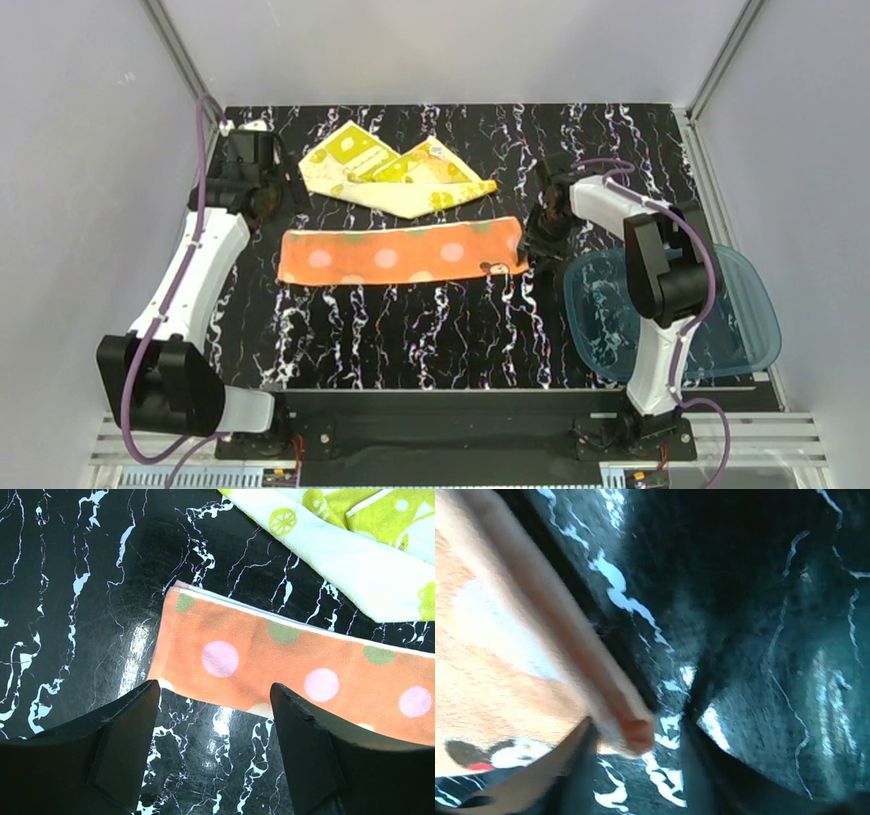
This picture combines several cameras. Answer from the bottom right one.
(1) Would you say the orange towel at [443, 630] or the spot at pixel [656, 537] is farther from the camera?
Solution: The orange towel at [443, 630], it's more distant.
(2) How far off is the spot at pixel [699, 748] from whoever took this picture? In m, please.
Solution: That's 0.110 m.
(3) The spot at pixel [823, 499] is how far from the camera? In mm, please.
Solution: That's 87 mm.
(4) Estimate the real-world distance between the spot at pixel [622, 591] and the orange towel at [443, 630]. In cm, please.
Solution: I'd say 6.1 cm.
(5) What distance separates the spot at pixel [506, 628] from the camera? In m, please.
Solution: Around 0.123 m.
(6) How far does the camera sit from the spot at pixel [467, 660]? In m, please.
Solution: I'd estimate 0.137 m.
